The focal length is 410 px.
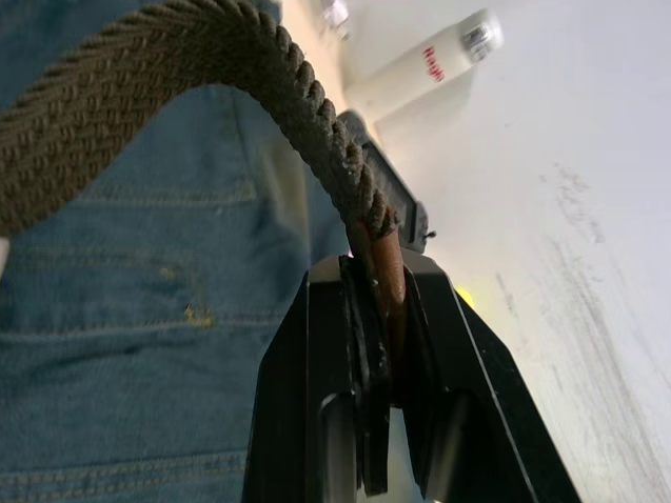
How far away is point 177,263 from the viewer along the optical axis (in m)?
0.239

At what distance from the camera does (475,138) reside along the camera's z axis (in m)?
0.591

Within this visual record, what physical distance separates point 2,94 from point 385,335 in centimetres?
22.4

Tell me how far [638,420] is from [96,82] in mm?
621

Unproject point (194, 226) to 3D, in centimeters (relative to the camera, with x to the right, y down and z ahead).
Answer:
(-8.9, -1.6, 26.1)

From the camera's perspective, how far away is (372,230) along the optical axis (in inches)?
2.66

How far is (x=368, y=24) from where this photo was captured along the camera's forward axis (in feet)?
2.231

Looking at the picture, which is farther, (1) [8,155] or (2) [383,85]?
(2) [383,85]

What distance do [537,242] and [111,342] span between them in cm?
52.2

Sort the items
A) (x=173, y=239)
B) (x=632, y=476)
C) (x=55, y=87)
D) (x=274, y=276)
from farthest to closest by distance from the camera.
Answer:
(x=632, y=476), (x=274, y=276), (x=173, y=239), (x=55, y=87)

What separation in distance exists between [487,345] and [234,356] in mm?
209

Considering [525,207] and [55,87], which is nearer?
[55,87]

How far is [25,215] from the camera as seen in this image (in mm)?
106

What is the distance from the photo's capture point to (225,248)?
27.5cm

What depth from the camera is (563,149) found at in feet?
1.766

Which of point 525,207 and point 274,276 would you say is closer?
point 274,276

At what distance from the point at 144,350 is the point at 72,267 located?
52 mm

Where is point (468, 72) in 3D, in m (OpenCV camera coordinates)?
(0.193, -0.261, 0.595)

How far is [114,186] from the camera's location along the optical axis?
224 mm

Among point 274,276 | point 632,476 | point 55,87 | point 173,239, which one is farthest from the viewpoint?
point 632,476

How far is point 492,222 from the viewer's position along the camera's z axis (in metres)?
0.579

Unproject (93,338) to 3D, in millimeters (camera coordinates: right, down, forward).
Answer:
(-110, 39, 186)

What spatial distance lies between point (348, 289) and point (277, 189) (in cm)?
26.8
